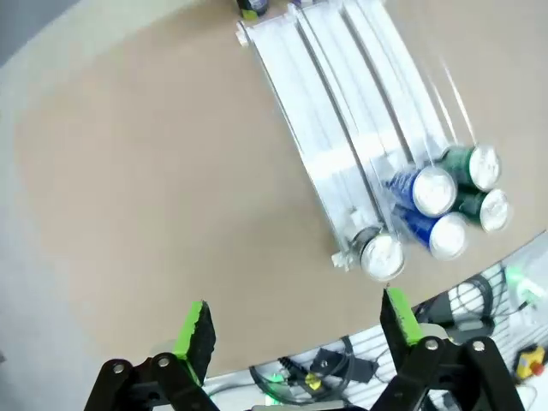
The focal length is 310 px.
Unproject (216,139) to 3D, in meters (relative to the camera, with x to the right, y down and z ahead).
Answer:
(-0.083, -0.101, 0.436)

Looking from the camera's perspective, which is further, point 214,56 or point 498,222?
point 214,56

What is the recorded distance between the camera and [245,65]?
16.56 inches

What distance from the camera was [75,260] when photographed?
473 millimetres

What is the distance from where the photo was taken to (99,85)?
431 millimetres

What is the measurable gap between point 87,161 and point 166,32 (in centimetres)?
24.6

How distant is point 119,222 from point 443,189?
460mm

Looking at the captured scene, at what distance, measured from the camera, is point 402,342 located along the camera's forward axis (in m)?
0.098

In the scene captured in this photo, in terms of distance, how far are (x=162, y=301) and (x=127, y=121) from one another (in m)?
0.296

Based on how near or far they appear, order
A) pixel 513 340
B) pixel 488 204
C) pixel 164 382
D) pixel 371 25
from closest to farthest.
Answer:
pixel 164 382 → pixel 488 204 → pixel 371 25 → pixel 513 340

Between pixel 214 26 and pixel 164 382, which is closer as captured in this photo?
pixel 164 382

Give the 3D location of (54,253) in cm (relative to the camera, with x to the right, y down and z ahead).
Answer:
(-40.9, 8.2, 47.4)

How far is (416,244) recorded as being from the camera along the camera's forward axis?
1.468 ft

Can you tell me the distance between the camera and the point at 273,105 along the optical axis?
42.7cm

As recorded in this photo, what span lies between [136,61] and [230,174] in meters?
0.244

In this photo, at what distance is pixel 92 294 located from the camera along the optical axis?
0.480 meters

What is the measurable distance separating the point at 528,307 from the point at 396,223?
0.530 metres

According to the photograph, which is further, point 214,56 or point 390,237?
point 214,56

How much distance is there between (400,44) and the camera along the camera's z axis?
1.317 feet

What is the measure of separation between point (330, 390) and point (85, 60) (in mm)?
832

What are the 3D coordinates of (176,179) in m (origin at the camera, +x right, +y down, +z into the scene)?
(-0.144, -0.044, 0.446)

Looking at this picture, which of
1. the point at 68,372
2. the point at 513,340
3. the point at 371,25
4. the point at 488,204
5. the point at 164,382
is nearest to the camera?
the point at 164,382

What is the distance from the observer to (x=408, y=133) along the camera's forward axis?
0.419 meters
